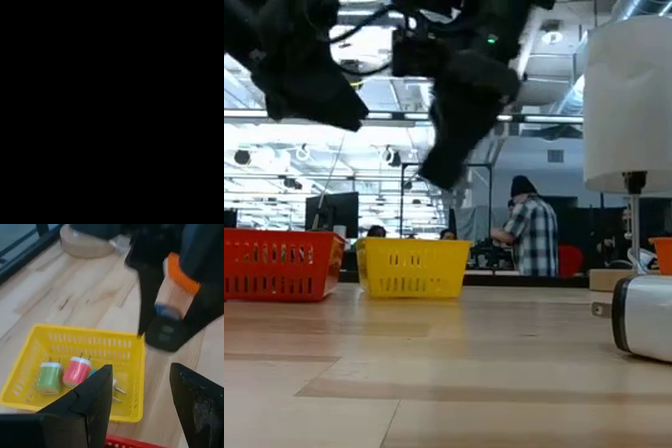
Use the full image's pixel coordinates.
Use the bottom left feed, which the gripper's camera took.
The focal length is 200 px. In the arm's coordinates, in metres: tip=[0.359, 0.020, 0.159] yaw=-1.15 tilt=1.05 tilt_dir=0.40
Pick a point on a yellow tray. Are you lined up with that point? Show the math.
Yellow tray: pixel (31, 364)
Spot straight below the gripper: (130, 445)
Error right in the picture ≈ -0.128 m
Error up in the picture ≈ 0.085 m
Picture right, in the arm's axes = (cos(yaw), sin(yaw)) = (cos(-1.15), sin(-1.15)) = (0.408, -0.913)
Picture up, in the arm's axes = (-sin(yaw), cos(yaw)) = (0.913, 0.408)
Move = error right · picture right + error up · picture up = -0.128 · (0.408, -0.913) + 0.085 · (0.913, 0.408) = (0.025, 0.152) m
New position = tip + move = (0.359, 0.020) + (0.025, 0.152) = (0.384, 0.172) m
Length of the move = √(0.025² + 0.152²) = 0.154 m
Lined up (within 0.02 m)? 0.154 ≥ 0.02, so no
